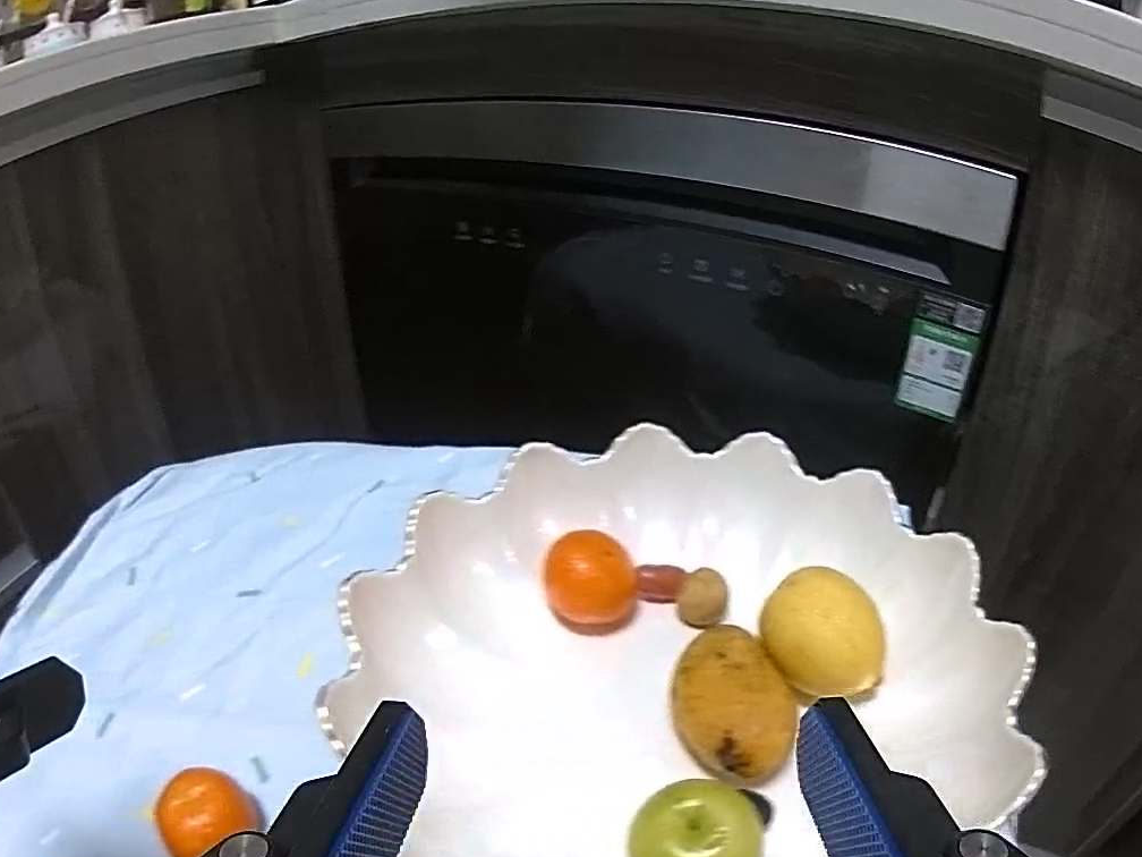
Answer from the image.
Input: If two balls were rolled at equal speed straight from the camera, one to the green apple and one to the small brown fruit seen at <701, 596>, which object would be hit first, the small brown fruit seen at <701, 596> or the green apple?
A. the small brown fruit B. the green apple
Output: B
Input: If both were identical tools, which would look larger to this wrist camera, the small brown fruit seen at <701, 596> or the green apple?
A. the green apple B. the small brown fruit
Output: A
